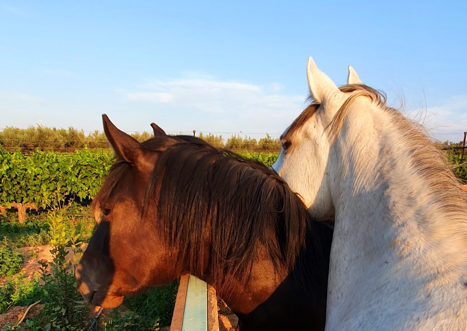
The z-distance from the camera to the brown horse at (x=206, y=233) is 4 ft.
